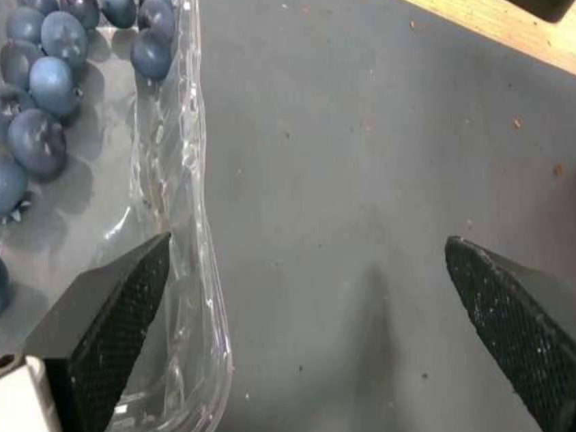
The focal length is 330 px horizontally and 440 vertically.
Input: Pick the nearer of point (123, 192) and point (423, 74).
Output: point (123, 192)
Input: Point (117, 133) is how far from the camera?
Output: 6.3in
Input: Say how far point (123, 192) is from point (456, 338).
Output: 6.2in
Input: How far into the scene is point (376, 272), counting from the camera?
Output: 6.0in
